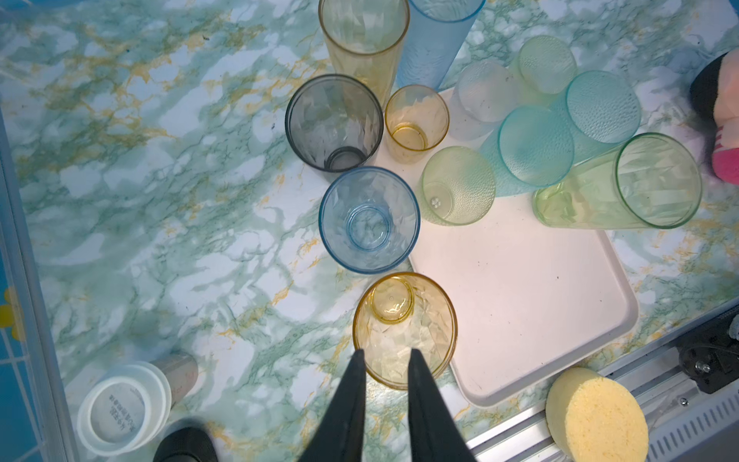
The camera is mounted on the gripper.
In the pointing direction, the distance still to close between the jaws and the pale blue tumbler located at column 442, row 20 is 22.8 centimeters.
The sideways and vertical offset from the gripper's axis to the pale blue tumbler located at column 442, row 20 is 5.6 centimeters right and 13.0 centimeters up.
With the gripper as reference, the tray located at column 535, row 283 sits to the right.
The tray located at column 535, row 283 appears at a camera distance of 35.4 centimeters.
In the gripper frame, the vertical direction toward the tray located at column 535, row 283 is down.
